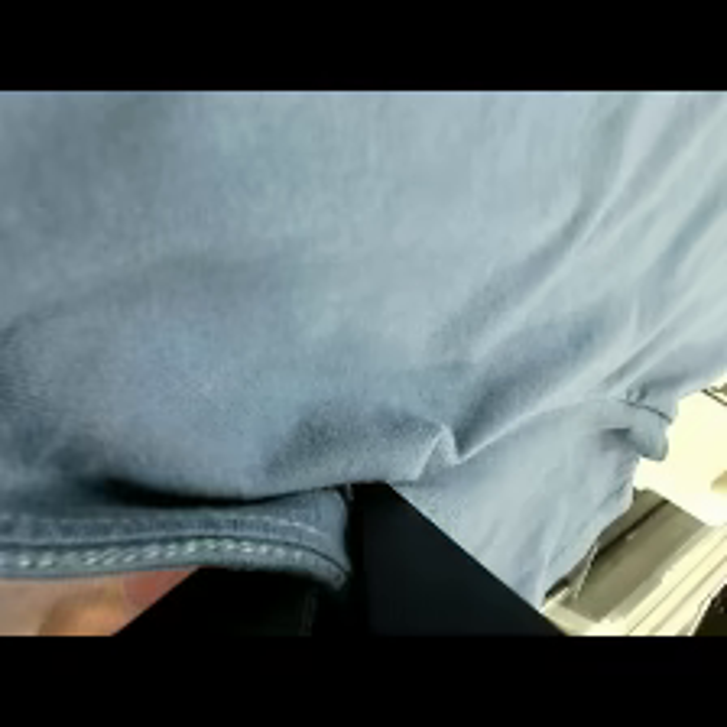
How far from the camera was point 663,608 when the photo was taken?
59.3cm

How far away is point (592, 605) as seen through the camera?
501 millimetres

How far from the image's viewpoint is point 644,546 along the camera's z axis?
53.7 cm

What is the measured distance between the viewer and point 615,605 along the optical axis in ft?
1.682
